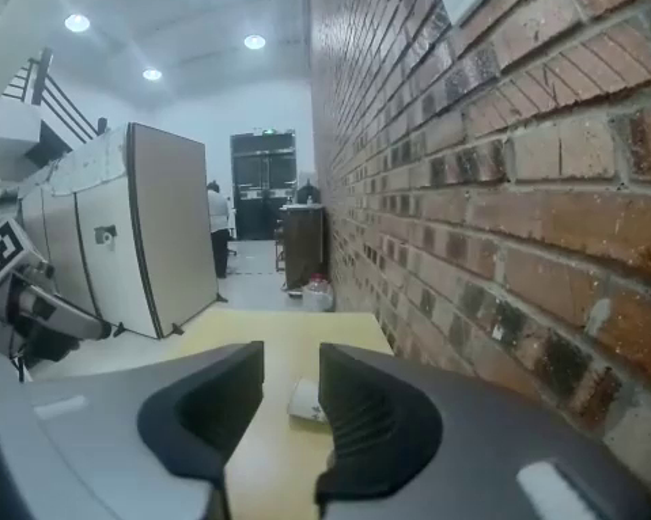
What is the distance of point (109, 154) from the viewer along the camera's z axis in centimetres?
91.6

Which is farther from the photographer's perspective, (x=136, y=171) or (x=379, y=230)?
(x=136, y=171)

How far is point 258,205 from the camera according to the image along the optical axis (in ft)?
17.157

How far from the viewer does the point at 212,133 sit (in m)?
4.260

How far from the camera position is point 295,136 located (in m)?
4.673

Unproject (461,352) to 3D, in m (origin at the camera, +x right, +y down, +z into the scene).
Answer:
(0.208, 0.140, 0.281)

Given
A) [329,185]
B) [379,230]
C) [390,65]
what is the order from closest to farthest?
[390,65]
[379,230]
[329,185]

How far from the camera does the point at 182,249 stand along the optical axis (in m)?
1.626

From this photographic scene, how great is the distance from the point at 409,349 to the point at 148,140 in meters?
2.018

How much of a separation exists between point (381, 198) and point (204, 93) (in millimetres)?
6280

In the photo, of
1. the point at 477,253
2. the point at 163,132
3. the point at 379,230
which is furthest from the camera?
the point at 163,132

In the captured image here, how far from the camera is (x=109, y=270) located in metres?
1.201

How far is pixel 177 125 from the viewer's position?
4.000m

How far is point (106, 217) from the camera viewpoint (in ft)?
3.496

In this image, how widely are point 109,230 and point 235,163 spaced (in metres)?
4.478

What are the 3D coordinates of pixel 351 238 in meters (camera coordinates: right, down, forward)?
(0.138, -0.114, 1.087)

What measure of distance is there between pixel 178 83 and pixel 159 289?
20.143 feet

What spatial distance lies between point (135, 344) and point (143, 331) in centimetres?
13.7

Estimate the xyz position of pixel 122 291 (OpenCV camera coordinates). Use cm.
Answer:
(-172.3, 32.0, 125.7)

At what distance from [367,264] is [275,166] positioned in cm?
508.7

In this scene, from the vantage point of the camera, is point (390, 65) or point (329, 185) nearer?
point (390, 65)

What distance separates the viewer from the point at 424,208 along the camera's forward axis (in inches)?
15.04
